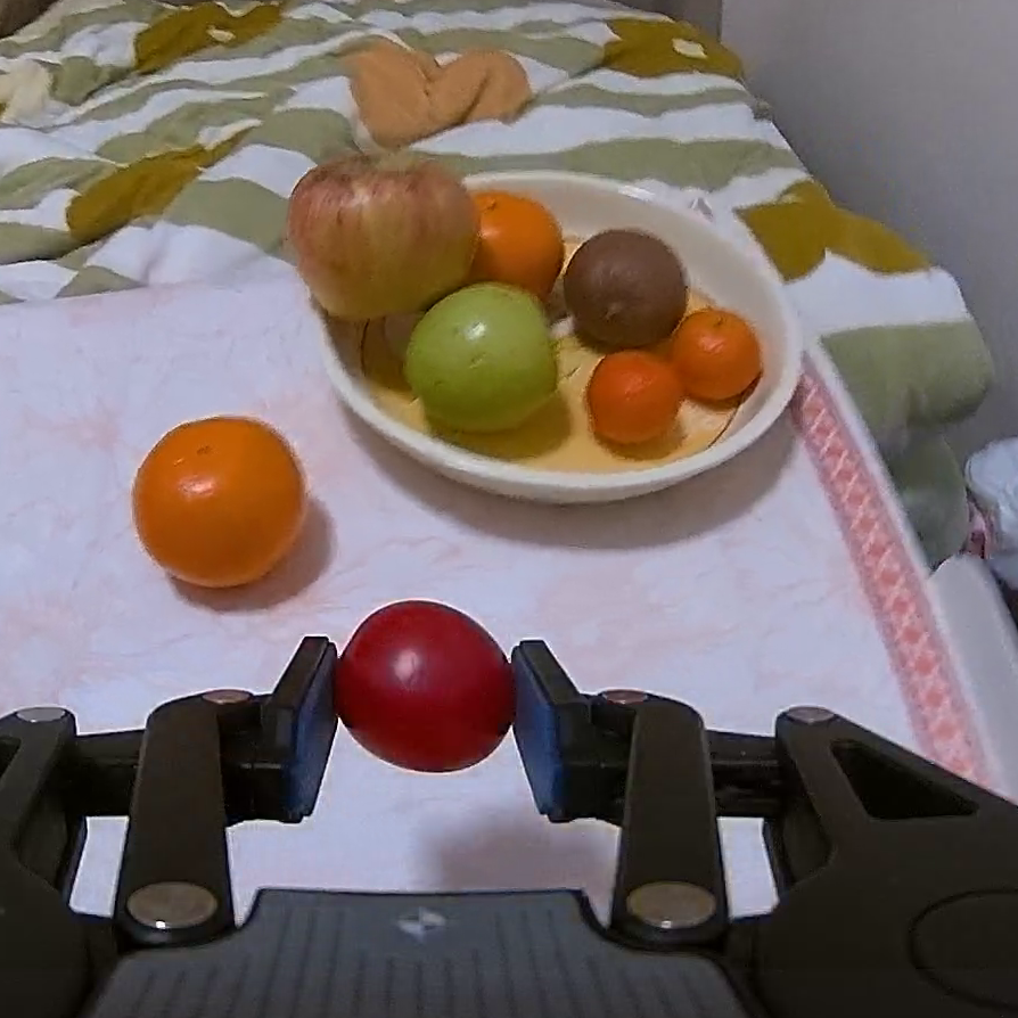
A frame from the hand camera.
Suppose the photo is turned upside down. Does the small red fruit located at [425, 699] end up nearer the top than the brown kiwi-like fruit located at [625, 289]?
Yes

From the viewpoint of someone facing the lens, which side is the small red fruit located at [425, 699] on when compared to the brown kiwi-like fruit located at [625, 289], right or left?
Right

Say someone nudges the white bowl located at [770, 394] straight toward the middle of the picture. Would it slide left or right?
Left

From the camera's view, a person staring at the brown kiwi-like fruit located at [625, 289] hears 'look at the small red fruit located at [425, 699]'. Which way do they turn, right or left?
Left

